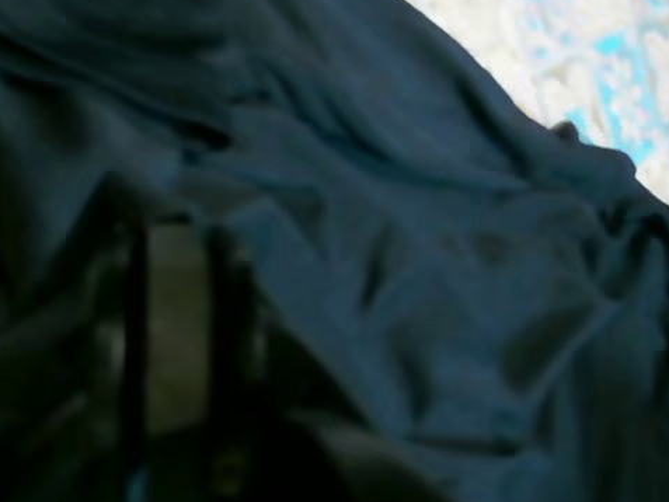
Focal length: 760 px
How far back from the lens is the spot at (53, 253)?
166 mm

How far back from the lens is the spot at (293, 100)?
272 mm

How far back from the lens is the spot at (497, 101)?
378 mm

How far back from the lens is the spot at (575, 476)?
383 mm

